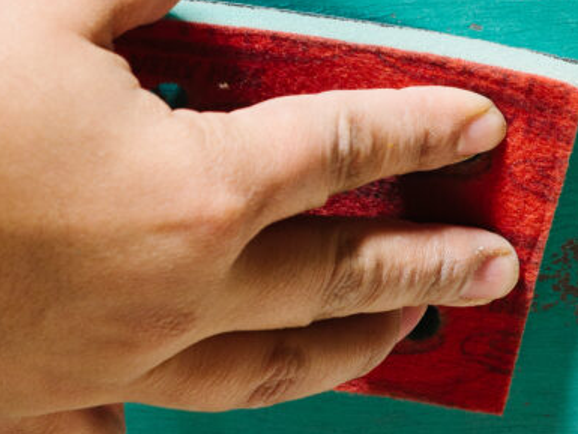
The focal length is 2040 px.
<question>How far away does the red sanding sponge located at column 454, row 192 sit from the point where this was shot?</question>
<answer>Depth: 0.539 m.</answer>
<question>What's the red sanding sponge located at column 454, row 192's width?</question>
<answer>About 0.097 m.</answer>
